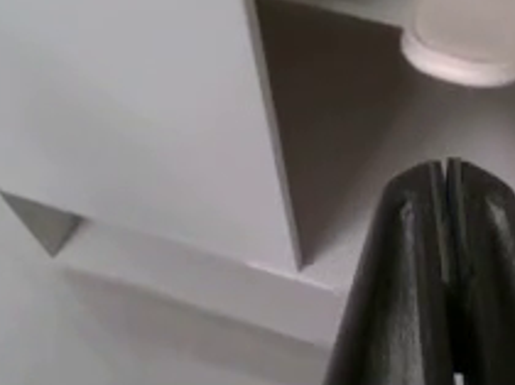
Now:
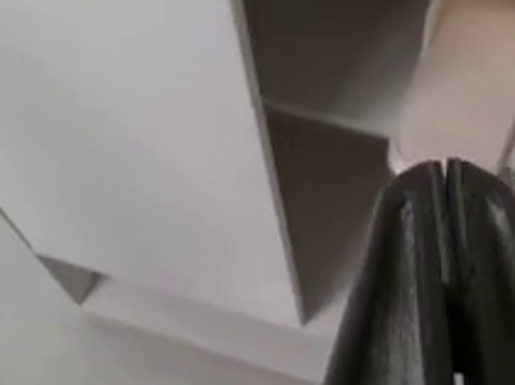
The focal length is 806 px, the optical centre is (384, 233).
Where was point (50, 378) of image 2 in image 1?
[19, 341]
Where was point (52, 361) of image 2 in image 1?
[22, 322]
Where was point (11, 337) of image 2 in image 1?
out of view
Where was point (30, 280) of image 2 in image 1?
out of view
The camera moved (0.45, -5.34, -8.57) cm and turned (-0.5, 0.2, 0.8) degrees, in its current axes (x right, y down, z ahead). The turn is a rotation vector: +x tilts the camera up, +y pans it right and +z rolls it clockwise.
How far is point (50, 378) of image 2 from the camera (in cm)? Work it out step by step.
In image 1: (19, 341)
Lens distortion: small
Without the rotation = (19, 341) rotated by (0.5, -0.2, -0.8) degrees = (18, 339)
Parallax in y = 339 - 378 = -39 px
Pixels from centre = 339 - 233 = 106 px
Depth = (focal length * move down - pixels from centre * move ahead) / parallax = (806 * (-5.34) - 106 * (-8.57)) / (-39) = (-4304.04 - (-908.42)) / (-39) = -3395.62 / (-39) = 87.1 cm
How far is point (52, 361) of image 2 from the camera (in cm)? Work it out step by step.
In image 1: (22, 322)
Lens distortion: small
Without the rotation = (22, 322) rotated by (0.5, -0.2, -0.8) degrees = (20, 320)
Parallax in y = 320 - 361 = -41 px
Pixels from centre = 320 - 233 = 87 px
Depth = (focal length * move down - pixels from centre * move ahead) / parallax = (806 * (-5.34) - 87 * (-8.57)) / (-41) = (-4304.04 - (-745.59)) / (-41) = -3558.45 / (-41) = 86.8 cm
